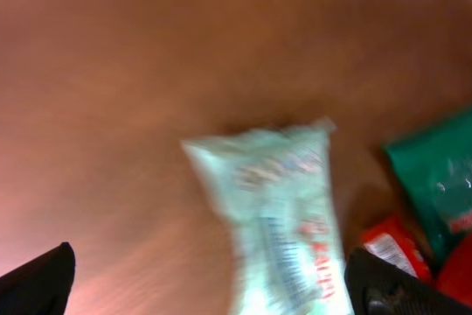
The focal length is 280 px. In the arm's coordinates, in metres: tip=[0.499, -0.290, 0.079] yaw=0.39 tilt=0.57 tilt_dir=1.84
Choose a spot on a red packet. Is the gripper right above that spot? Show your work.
Red packet: at (388, 240)
Spot straight below the gripper: (198, 230)
Gap right in the image ≈ 0.123 m
Gap up in the image ≈ -0.006 m
Image right, in the arm's axes = (cos(yaw), sin(yaw)) = (cos(0.39), sin(0.39)) = (0.925, 0.380)
Image up, in the arm's axes = (-sin(yaw), cos(yaw)) = (-0.380, 0.925)
Move = gap right × image right + gap up × image up = 0.123 × (0.925, 0.380) + (-0.006) × (-0.380, 0.925) = (0.116, 0.041) m
New position = tip + move = (0.499, -0.290) + (0.116, 0.041) = (0.615, -0.249) m
Length of the move = √(0.116² + 0.041²) = 0.123 m
Lined up (within 0.02 m)? 0.123 ≥ 0.02, so no
